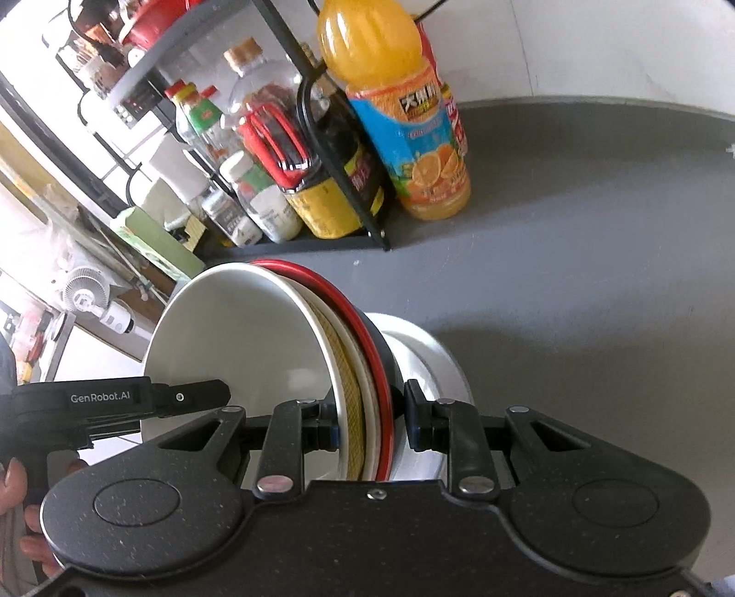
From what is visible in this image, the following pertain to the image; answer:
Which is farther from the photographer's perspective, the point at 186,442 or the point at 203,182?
the point at 203,182

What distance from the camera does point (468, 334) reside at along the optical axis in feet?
0.951

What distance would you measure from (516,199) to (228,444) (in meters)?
0.358

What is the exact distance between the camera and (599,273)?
26.2 cm

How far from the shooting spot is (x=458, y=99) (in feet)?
1.275

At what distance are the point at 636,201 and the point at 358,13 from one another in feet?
1.059

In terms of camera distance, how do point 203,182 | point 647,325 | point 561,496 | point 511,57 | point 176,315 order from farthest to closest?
point 203,182 > point 511,57 > point 647,325 > point 176,315 > point 561,496

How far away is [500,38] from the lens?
0.955 ft

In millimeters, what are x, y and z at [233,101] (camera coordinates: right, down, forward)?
(-136, -193, 261)

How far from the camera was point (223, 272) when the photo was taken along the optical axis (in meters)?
0.144

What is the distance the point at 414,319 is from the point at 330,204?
14.4 centimetres

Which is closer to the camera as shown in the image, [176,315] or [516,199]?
[176,315]

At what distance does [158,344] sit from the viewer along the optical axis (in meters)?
0.161

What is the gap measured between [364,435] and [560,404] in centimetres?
19.2

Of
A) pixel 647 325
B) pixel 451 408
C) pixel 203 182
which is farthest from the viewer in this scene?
pixel 203 182

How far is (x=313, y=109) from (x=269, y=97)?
44 millimetres

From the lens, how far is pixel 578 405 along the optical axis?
22.1 centimetres

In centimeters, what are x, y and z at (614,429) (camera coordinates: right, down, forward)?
(17.9, 9.3, 19.9)

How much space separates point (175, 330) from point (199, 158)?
13.79 inches

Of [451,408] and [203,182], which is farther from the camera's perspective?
[203,182]

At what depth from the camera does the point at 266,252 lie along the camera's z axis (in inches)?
17.99

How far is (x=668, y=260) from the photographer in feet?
0.767

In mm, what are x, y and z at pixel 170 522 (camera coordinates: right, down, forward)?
(-34, 36, 40)
